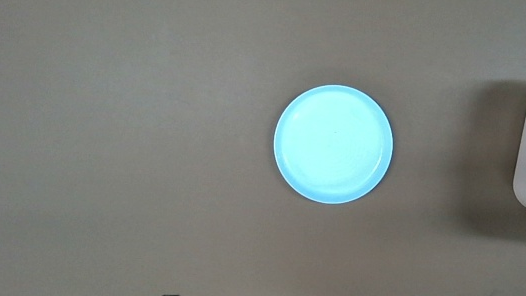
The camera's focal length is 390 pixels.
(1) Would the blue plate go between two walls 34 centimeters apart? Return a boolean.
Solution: True
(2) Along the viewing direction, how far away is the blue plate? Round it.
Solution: The depth is 62 centimeters.
